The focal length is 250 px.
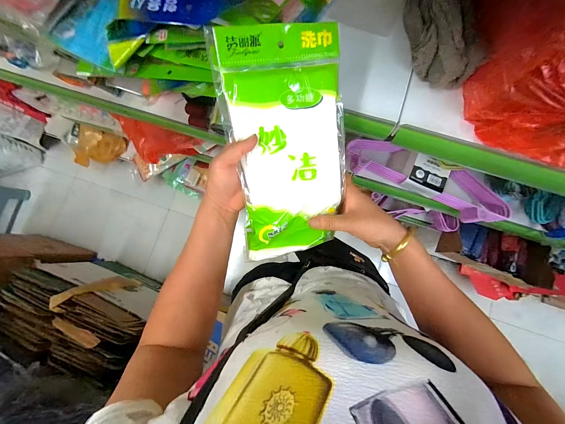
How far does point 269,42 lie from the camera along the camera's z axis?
29.2cm

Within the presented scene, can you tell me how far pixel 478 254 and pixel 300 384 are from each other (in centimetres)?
93.9

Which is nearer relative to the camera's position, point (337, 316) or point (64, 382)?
point (337, 316)

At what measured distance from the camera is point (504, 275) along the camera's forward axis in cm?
81.5

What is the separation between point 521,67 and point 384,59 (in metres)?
0.188

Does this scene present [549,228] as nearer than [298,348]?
No

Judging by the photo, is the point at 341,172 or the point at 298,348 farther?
the point at 341,172

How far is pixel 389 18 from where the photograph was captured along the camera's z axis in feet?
1.416

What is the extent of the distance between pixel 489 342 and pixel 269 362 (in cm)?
27.2

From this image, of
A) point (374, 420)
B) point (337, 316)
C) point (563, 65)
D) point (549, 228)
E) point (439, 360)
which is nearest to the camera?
point (374, 420)

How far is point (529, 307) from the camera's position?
4.507ft

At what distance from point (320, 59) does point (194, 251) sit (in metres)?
0.294

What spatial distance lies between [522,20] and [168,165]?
1359 millimetres

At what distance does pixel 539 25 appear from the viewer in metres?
0.281

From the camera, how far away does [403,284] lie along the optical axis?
1.097 ft

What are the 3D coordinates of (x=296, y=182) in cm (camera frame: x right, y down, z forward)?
(1.9, -4.0, 33.6)

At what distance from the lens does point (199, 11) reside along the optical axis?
0.318 metres

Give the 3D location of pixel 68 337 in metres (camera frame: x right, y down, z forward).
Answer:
(-0.708, 0.417, 0.818)

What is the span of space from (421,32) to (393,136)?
15.1 centimetres

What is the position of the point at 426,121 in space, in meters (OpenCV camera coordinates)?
(0.234, -0.147, 0.401)

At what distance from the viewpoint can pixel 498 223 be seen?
0.697 meters

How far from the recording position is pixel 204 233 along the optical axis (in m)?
0.333

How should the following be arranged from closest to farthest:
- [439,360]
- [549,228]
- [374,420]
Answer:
[374,420]
[439,360]
[549,228]
